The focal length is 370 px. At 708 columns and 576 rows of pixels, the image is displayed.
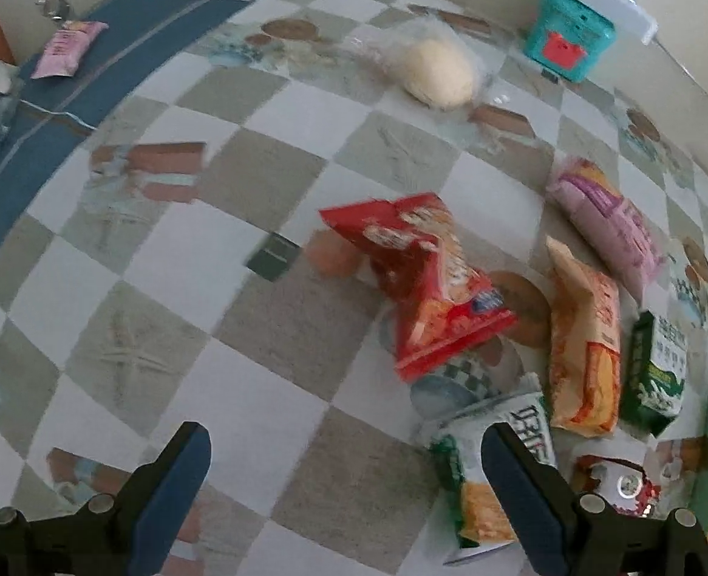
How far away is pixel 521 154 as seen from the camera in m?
0.245

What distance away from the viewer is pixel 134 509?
0.059 m

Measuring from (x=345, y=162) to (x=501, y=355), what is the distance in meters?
0.144

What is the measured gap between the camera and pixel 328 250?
19.6 centimetres

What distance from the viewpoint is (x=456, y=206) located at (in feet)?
0.713

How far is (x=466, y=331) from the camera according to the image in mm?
160

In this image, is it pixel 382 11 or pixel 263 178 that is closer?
pixel 263 178

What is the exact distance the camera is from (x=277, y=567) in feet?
0.434

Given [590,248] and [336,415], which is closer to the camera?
[336,415]

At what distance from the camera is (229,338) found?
0.565 feet

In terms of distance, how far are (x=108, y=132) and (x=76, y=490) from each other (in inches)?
9.45

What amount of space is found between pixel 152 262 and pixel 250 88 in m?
0.150

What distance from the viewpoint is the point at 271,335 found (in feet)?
0.575

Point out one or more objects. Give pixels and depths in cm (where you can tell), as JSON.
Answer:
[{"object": "red chip bag", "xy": [430, 285], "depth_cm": 14.0}, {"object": "green carton", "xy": [655, 372], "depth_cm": 16.5}, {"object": "checkered tablecloth", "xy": [150, 296], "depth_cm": 17.5}, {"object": "teal box", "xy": [566, 31]}, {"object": "pink bag", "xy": [609, 224], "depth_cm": 19.3}, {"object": "orange bag", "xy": [585, 357], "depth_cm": 15.2}]

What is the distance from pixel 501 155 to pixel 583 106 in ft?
0.537

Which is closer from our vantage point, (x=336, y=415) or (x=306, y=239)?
(x=336, y=415)

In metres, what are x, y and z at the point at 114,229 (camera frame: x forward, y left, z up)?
(0.187, 0.141, 0.038)

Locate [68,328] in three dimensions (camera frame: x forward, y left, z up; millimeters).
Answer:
(162, 159, -18)
